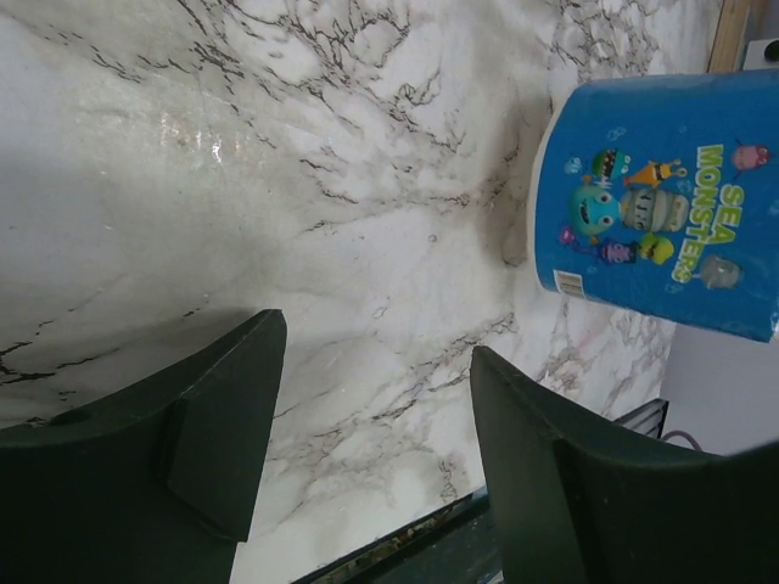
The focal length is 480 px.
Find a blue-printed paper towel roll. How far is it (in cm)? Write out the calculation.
Position in the image: (653, 212)
Edge pixels: (653, 77), (653, 314)
Size in pixels = 314 − 77 = 237 px
Actual size ≈ 9.9 cm
Distance = focal length × actual size / size in pixels = 480 × 9.9 / 237 = 20.1 cm
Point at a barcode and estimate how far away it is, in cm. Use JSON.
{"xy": [569, 285], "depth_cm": 22.8}
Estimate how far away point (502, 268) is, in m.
0.273
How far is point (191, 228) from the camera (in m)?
0.132
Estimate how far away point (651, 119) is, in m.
0.186
